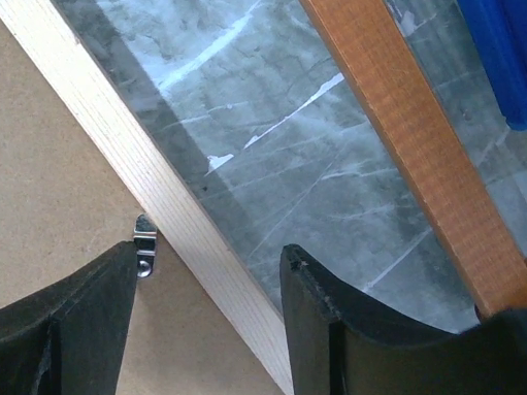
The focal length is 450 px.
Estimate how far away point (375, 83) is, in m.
0.14
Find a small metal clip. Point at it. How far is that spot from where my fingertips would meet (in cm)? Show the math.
Where the fingertips would meet: at (208, 254), depth ≈ 14.9 cm
Small metal clip: at (145, 230), depth ≈ 15.1 cm
Ahead = object depth - fingertip depth = 15.1 - 14.9 = 0.2 cm
Right of the fingertips ≈ -2.1 cm
Down from the fingertips ≈ -0.8 cm
Straight-line distance = √(ahead² + right² + down²) = √(0.2² + (-2.1)² + (-0.8)²) = 2.3 cm
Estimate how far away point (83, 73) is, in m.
0.13
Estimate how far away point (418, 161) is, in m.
0.15
